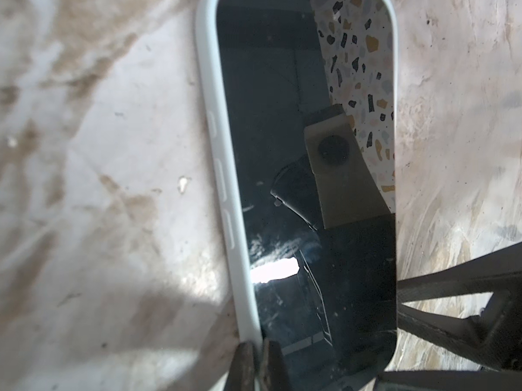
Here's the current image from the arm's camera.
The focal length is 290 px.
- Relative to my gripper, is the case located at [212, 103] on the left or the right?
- left
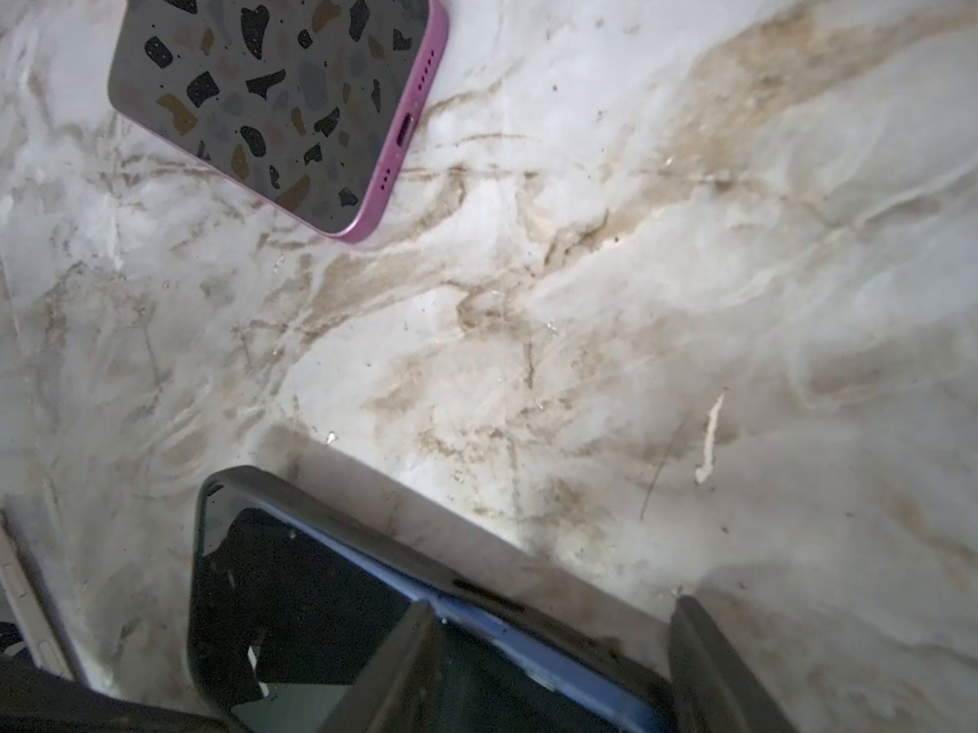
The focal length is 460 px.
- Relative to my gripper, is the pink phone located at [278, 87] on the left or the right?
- left
